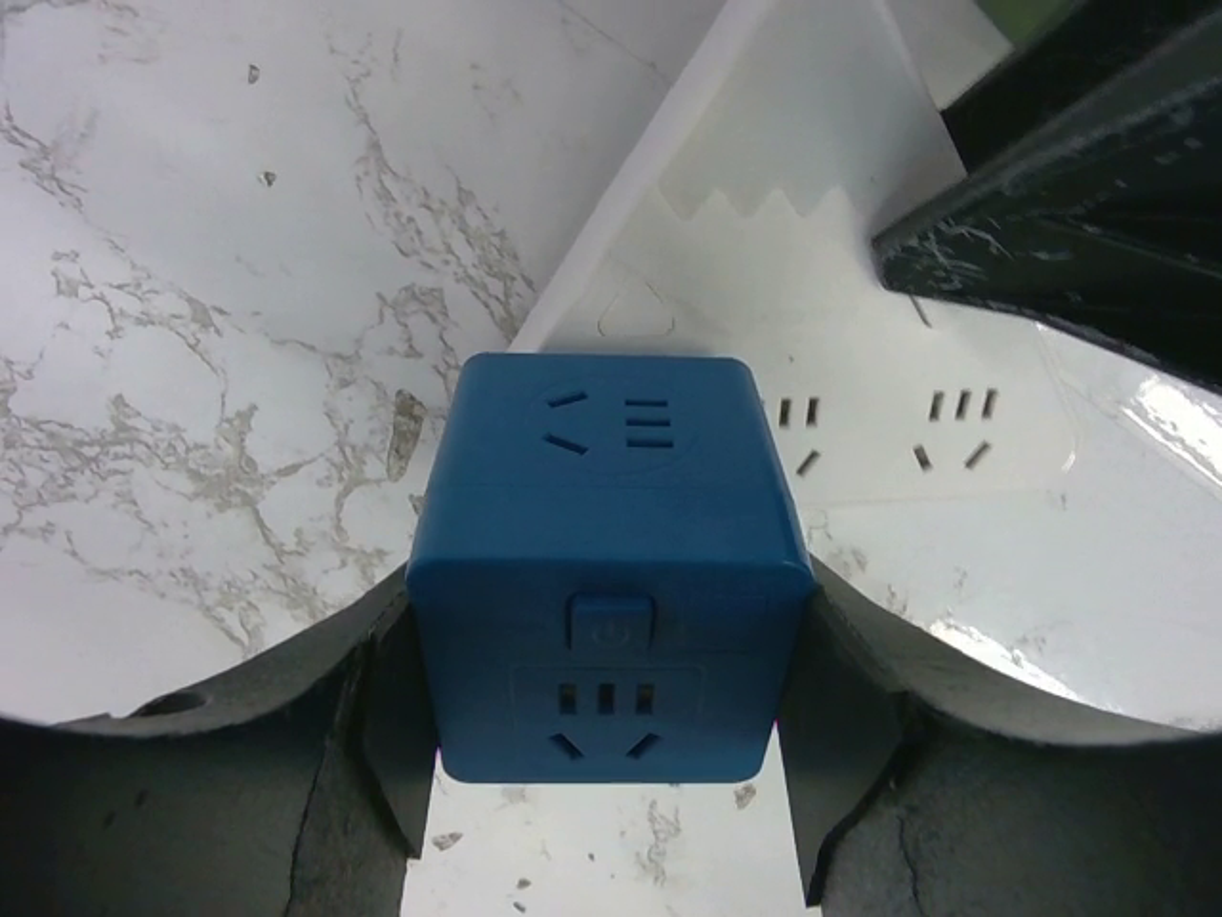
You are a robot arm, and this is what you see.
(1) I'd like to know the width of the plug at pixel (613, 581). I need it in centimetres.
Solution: 5.7 cm
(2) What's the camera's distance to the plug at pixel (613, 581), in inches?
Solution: 4.2 in
